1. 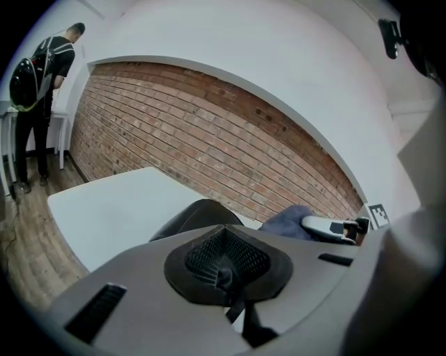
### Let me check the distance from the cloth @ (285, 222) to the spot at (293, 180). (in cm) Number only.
59.6

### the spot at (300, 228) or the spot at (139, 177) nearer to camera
spot at (300, 228)

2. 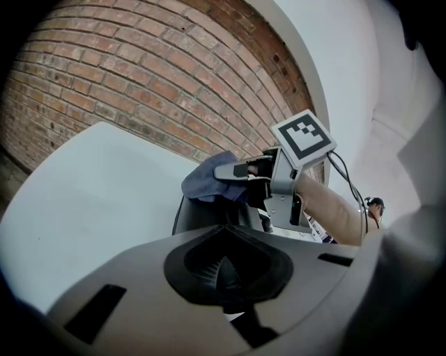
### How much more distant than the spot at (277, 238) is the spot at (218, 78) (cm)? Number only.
24.0

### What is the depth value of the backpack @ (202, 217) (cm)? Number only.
18.3

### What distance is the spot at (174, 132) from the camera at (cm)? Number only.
40.4

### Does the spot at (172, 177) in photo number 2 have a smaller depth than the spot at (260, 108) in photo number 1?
yes

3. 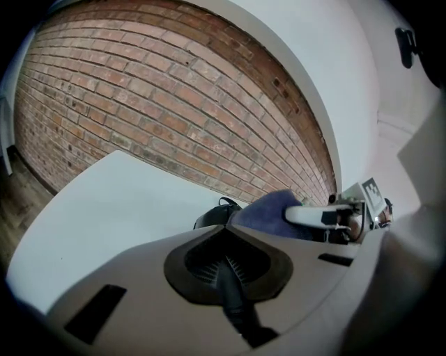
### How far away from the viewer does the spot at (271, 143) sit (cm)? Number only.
51.2

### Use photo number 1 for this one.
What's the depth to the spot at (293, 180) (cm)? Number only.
63.5

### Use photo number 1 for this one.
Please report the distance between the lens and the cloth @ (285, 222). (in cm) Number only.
16.8

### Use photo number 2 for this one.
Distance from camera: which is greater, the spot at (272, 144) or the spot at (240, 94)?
spot at (272, 144)

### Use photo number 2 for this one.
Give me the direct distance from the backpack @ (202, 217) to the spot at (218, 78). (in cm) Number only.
46.6

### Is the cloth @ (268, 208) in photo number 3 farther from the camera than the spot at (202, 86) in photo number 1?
no

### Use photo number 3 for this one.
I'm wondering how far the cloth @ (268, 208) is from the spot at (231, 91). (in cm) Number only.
44.5

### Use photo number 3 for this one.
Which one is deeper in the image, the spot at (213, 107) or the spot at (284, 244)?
spot at (213, 107)

